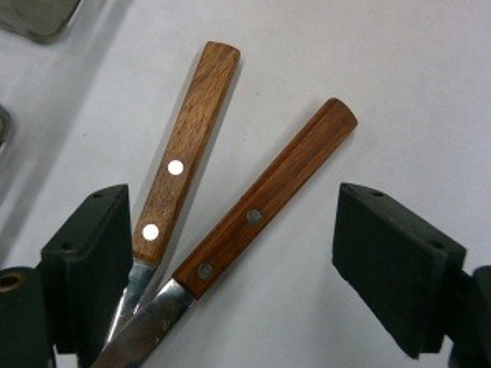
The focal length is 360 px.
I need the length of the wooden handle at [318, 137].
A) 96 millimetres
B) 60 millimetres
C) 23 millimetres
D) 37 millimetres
A
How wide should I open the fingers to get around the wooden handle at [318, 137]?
14 millimetres
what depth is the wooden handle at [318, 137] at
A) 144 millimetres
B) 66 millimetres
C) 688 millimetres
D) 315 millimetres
A
